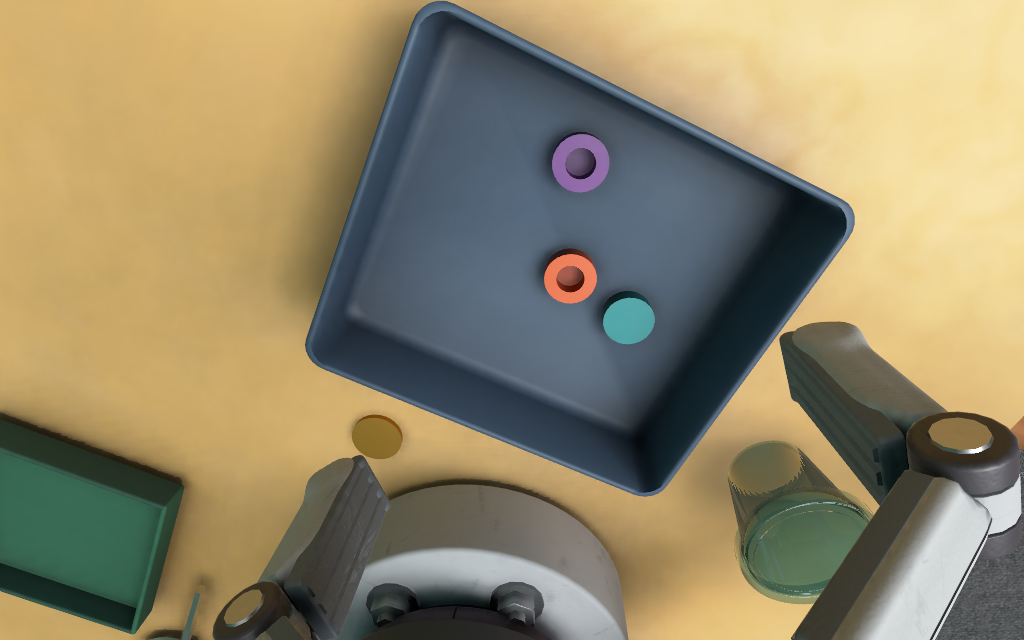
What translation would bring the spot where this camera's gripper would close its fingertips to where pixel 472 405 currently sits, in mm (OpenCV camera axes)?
(-29, 14, 120)

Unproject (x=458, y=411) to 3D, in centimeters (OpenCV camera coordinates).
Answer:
(-2.2, 3.8, 23.9)

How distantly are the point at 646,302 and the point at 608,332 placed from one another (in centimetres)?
2.1

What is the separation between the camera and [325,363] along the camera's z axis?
0.749ft

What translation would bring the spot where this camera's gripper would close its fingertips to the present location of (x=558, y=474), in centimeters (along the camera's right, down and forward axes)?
(1.3, 5.9, 17.9)

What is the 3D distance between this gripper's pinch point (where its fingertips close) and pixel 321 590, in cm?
5.8

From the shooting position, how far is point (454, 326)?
0.867 feet

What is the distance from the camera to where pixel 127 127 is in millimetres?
243

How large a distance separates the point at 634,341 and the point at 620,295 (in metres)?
0.02

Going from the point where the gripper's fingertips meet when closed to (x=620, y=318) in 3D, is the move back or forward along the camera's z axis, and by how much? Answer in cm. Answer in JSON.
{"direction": "forward", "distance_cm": 12.2}

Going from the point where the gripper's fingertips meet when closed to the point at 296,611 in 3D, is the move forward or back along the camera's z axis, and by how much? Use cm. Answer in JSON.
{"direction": "back", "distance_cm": 2.5}

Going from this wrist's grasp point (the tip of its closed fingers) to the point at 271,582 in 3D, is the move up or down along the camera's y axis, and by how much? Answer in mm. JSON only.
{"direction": "down", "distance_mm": 23}

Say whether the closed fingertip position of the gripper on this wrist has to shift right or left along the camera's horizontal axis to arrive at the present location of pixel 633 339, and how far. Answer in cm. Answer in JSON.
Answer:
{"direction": "right", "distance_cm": 4.1}

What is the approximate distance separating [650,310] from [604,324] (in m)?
0.02

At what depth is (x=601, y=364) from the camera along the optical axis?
26.8cm

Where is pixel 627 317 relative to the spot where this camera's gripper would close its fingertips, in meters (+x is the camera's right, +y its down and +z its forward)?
(0.038, -0.024, 0.121)

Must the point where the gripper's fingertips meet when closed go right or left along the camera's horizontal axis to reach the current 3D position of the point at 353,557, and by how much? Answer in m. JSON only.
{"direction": "left", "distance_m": 0.044}

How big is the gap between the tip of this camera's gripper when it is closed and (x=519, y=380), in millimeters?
147

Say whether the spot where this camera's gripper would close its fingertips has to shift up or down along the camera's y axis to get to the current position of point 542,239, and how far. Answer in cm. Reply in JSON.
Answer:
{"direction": "up", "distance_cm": 5.7}

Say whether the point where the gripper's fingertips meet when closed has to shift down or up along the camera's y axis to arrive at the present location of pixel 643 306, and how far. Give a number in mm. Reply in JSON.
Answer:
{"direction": "up", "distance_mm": 28}
